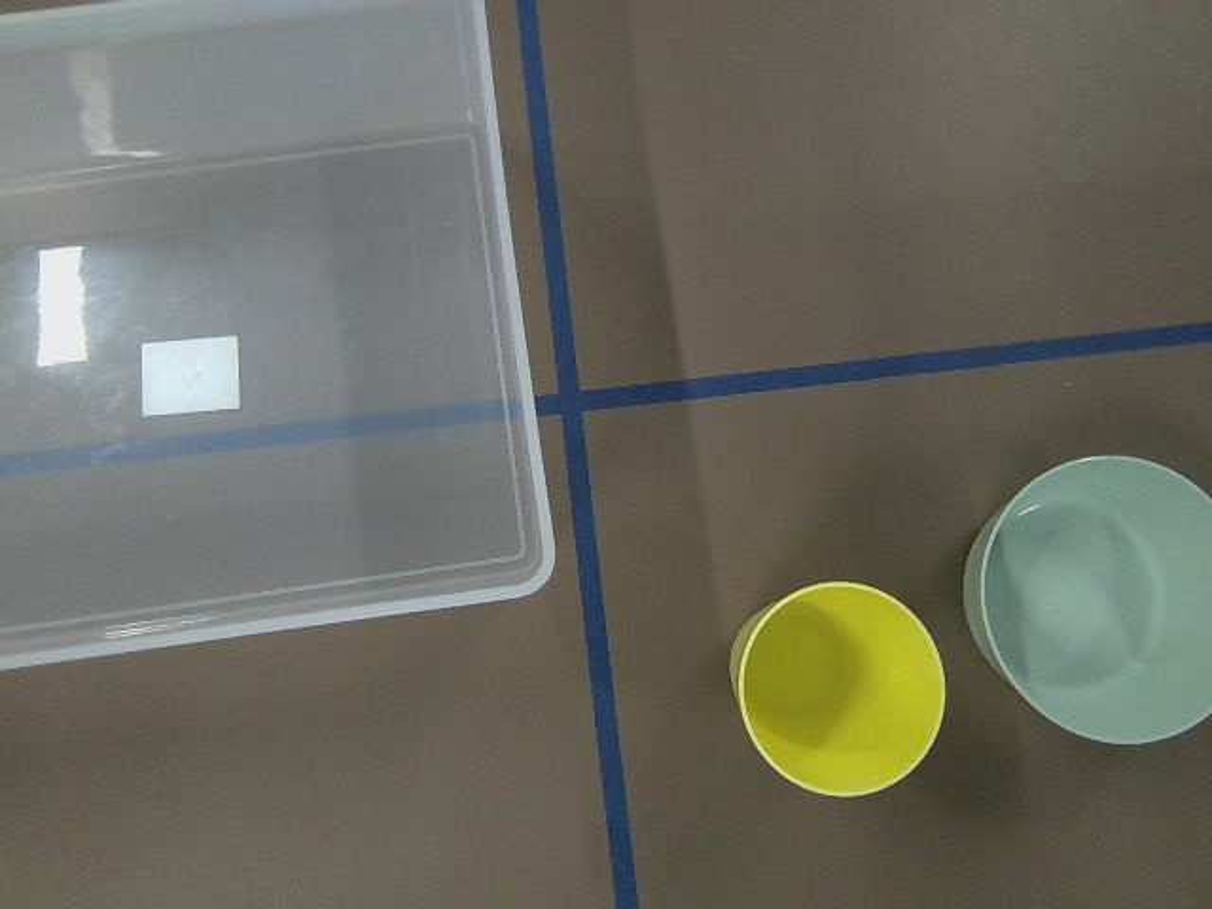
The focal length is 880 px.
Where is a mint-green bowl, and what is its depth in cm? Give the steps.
Pixel: (1087, 576)
Opposite edges: (1087, 459), (1087, 737)
Apparent span = 737 - 459 = 278 px
Real span ≈ 12.0 cm
Depth = focal length · real span / apparent span = 880 · 12.0 / 278 = 38.0 cm
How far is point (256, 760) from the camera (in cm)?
39.3
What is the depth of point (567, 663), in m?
0.403
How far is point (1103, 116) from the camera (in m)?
0.446
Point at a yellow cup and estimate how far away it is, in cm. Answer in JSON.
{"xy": [839, 686], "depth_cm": 40.0}
